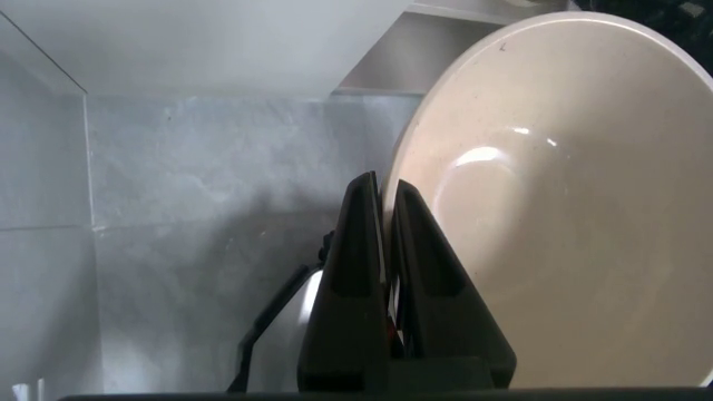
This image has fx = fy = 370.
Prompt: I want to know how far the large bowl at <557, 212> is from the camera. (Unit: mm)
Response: 164 millimeters

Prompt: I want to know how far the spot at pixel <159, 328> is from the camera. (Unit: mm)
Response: 684 millimeters

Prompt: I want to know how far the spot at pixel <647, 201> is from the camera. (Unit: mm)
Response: 151 millimeters

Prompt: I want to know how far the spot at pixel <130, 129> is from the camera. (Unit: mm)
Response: 665 millimeters

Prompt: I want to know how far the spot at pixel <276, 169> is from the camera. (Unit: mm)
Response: 765 millimeters

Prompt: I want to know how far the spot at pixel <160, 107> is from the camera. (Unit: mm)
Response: 684 millimeters

